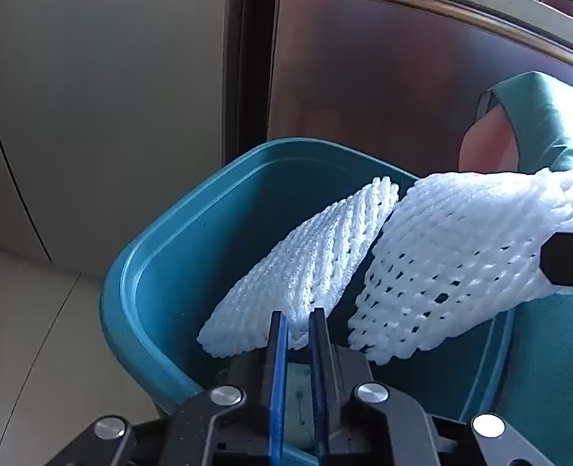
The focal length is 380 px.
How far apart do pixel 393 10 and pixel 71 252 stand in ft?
2.82

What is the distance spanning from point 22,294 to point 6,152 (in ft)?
1.44

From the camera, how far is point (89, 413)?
68.2cm

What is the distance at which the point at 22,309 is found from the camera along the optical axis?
0.83 meters

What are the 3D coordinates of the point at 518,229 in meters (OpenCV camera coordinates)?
(0.083, -0.001, 0.116)

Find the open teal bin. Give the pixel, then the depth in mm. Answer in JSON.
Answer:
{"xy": [146, 274], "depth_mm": 187}

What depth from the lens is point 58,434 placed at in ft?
2.08

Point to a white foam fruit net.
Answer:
(292,274)

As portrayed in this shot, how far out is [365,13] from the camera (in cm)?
46.3

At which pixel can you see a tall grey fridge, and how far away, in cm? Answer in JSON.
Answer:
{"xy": [97, 30], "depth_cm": 43.6}

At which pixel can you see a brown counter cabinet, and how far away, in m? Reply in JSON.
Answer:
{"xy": [385, 72], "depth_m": 0.525}

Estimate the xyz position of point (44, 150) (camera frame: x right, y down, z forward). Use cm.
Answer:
(-46.8, -15.6, 60.8)

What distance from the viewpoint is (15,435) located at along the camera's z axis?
602 millimetres

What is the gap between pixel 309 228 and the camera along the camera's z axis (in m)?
0.17

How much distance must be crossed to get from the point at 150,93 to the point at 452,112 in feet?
1.55

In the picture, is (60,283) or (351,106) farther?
(60,283)

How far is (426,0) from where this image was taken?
0.43 m

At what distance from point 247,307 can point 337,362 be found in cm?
6.1

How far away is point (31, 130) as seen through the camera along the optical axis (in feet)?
1.90

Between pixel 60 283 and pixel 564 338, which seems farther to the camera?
pixel 60 283

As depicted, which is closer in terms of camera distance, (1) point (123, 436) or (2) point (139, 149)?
(1) point (123, 436)
